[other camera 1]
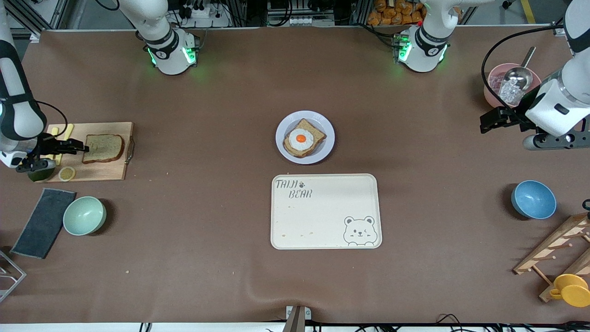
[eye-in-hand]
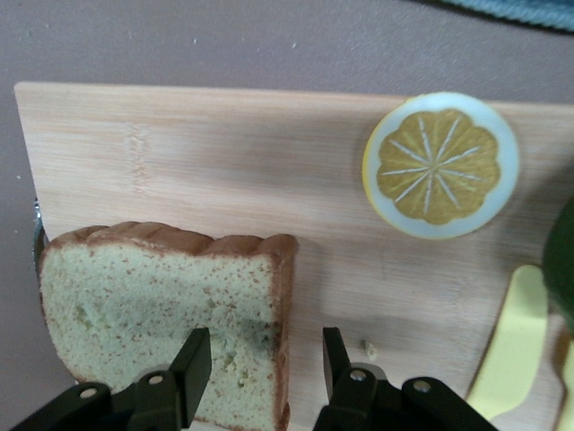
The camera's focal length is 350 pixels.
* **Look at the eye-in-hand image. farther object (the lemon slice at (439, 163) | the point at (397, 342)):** the point at (397, 342)
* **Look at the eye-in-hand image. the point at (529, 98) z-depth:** 13.4 centimeters
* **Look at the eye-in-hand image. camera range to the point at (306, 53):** 14.8 centimeters
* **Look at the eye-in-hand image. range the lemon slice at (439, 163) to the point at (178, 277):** 12.8 centimeters
